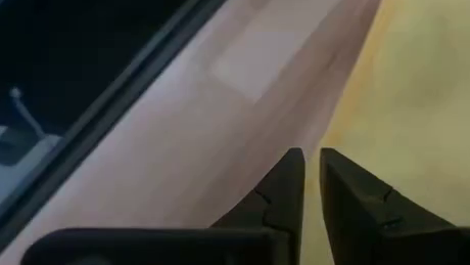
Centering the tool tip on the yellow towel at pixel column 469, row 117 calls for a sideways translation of 6.1 centimeters right.
